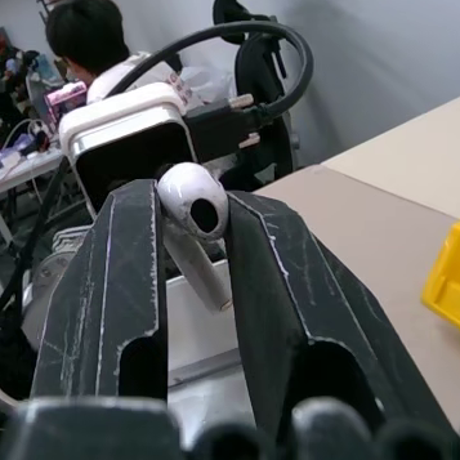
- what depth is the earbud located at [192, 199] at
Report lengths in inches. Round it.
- 4 in
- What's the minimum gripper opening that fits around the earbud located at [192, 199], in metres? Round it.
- 0.01 m
